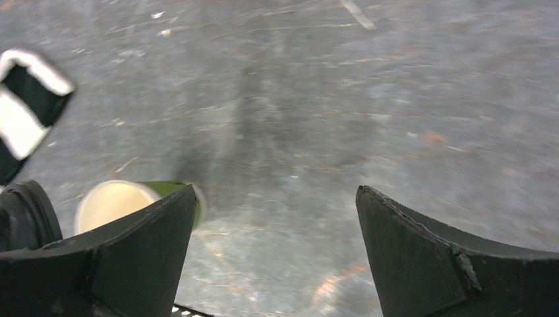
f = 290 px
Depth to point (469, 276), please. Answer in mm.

62 millimeters.

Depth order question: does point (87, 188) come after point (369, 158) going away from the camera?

Yes.

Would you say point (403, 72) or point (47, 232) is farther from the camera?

Point (403, 72).

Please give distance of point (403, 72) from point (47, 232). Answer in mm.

328 millimeters.

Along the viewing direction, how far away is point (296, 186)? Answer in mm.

327 millimeters.

